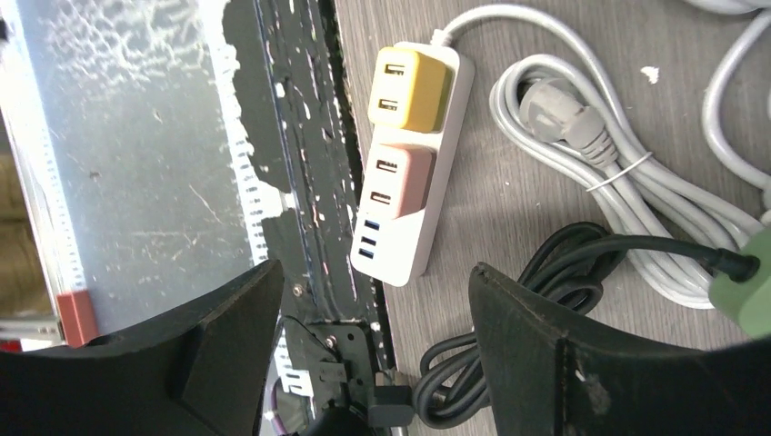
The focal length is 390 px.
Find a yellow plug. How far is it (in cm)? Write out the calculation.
Pixel: (408, 99)
Edge pixels: (403, 128), (416, 51)
Span in pixels = √((416 − 403)² + (128 − 51)²) = 78 px
Actual span ≈ 3.8 cm
Distance from the camera = focal length × actual span ÷ span in pixels = 390 × 3.8 ÷ 78 = 19.0 cm
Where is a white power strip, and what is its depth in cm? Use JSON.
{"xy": [392, 261], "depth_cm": 27.5}
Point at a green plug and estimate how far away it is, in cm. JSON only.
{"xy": [740, 300], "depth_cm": 16.4}
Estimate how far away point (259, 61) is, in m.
0.336
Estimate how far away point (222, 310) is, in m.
0.095
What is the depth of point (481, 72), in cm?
25.5
